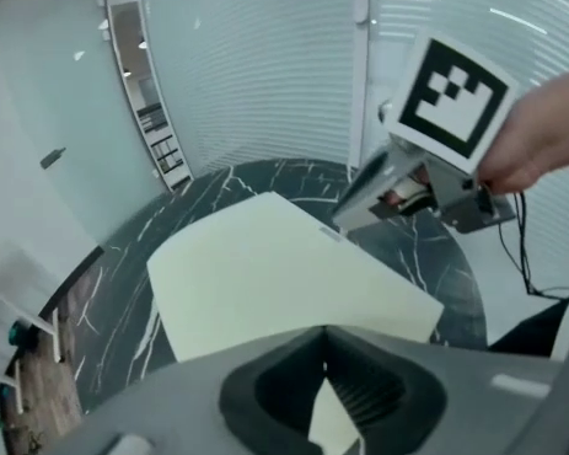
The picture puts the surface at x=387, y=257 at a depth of 28 cm.
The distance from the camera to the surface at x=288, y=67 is 44 cm.
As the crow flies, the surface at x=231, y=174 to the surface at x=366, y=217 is 50 cm.
